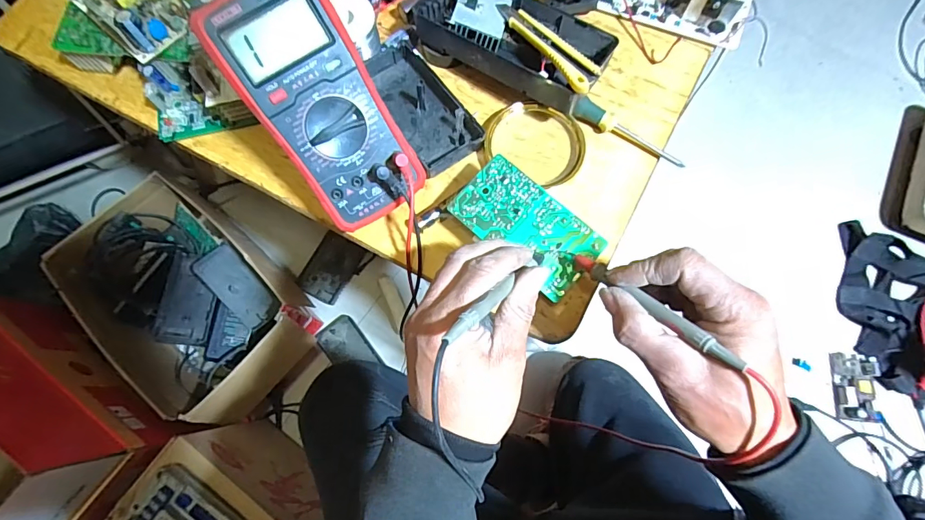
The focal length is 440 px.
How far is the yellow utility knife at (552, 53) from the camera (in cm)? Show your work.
Edges: (500, 13), (589, 81)
Actual size parallel to the image plane ≈ 9.5 cm
Apparent size = √((589 − 500)² + (81 − 13)²) = 112 px
Depth = focal length × actual size / apparent size = 440 × 9.5 / 112 = 37.3 cm
